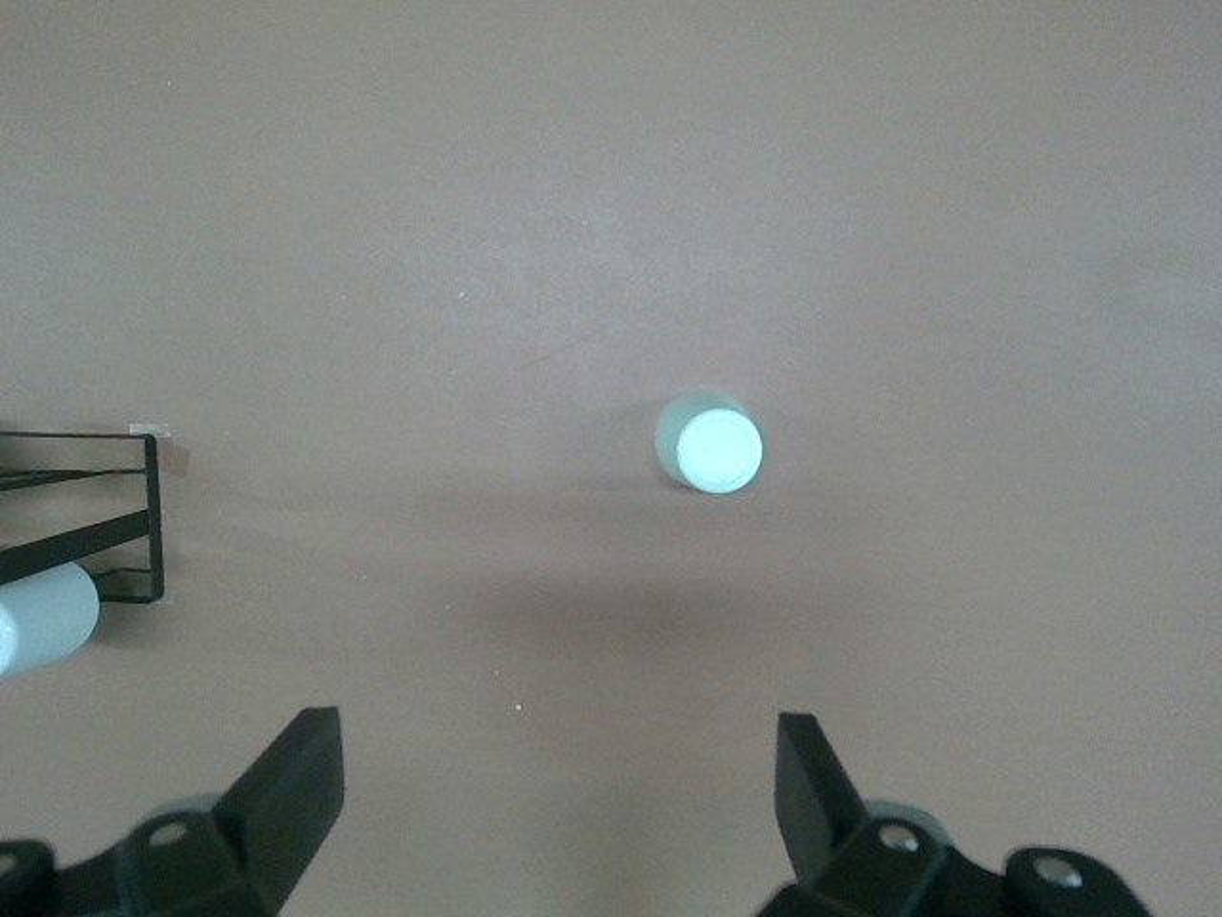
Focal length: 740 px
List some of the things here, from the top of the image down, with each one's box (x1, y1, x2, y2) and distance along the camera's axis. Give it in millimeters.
- light blue cylinder: [655, 392, 762, 493]; 485 mm
- black metal rack: [0, 432, 164, 604]; 432 mm
- light blue cylinder: [0, 564, 99, 676]; 454 mm

